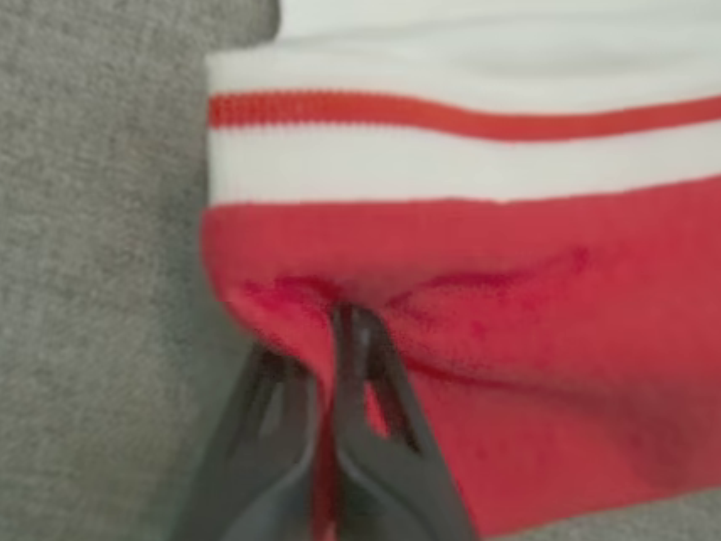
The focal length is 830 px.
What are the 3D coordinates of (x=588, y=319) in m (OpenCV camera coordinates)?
(0.034, 0.007, 0.125)

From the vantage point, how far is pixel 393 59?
11.9cm

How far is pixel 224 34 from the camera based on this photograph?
0.388 feet

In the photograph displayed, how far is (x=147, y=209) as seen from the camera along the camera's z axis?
10.8 centimetres

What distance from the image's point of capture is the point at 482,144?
122 millimetres

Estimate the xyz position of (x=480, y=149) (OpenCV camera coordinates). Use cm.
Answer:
(1.7, -1.8, 12.1)

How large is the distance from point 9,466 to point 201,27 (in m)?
0.07

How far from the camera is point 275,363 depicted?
9.3 centimetres

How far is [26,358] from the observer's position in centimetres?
9.8

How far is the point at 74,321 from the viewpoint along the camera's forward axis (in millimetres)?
101

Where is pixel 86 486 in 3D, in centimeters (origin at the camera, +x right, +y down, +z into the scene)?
(-3.4, 2.7, 9.8)

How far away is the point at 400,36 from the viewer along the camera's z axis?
0.13 metres

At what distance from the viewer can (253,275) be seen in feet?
0.32

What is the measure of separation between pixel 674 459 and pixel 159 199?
0.301ft

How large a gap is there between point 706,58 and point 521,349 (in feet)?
0.23
